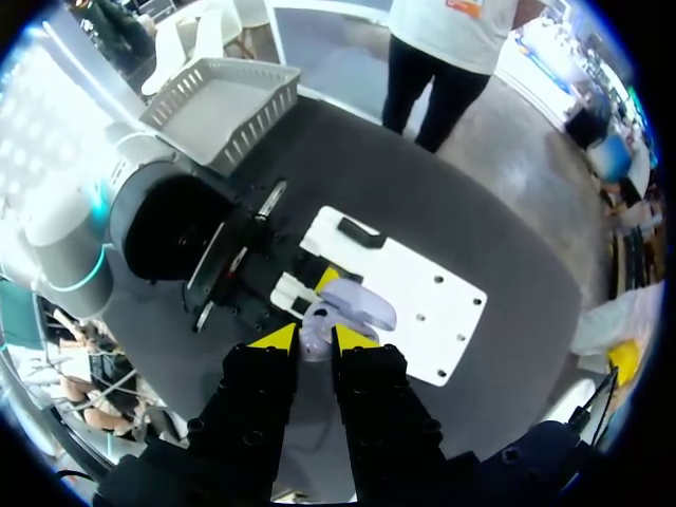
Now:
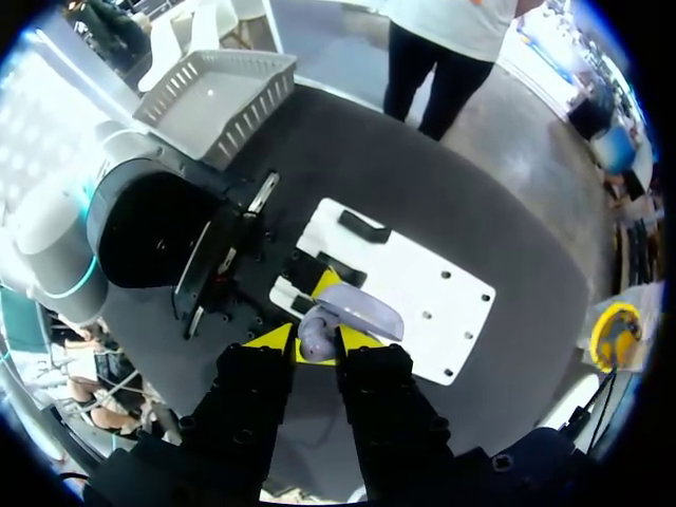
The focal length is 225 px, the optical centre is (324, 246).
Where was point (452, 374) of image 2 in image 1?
[445, 375]
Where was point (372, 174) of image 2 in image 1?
[370, 184]
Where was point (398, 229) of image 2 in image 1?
[393, 236]
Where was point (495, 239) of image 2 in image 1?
[487, 246]
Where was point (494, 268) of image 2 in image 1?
[487, 274]
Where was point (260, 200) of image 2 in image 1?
[269, 205]
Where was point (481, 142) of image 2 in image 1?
[477, 153]
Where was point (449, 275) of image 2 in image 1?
[442, 279]
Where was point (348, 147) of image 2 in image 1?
[347, 158]
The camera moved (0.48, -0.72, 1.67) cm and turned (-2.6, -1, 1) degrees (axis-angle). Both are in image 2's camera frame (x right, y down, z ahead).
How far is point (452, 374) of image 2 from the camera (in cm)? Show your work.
Match in image 1: (445, 375)
Lens distortion: too large to triangulate
Estimated depth ≈ 24.4 cm
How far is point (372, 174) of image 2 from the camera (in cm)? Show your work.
Match in image 1: (370, 184)
Lens distortion: small
With the camera's turn undone = (370, 184) rotated by (2.6, 1, -1) degrees = (374, 172)
Parallax in x = 374 - 372 = 2 px, too small to triangulate
Estimated depth ≈ 30.2 cm
